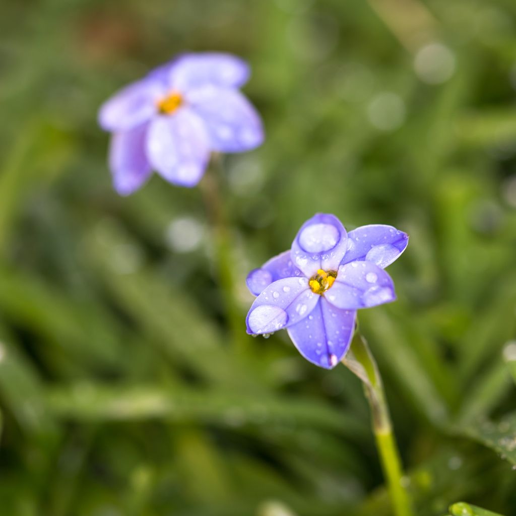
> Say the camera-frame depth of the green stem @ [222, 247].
roughly 20.1 cm
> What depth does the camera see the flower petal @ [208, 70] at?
roughly 18.2 cm
